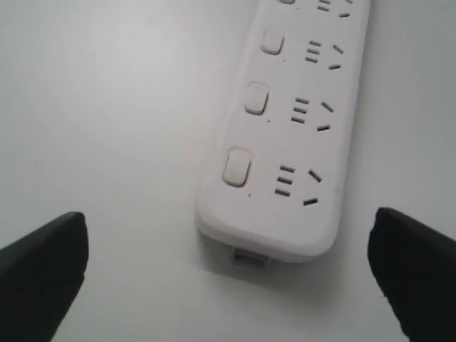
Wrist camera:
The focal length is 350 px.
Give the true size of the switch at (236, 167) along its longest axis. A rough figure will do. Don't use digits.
two centimetres
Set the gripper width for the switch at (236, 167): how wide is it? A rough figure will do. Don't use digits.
one centimetre
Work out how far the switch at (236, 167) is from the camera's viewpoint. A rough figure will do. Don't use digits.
seventeen centimetres
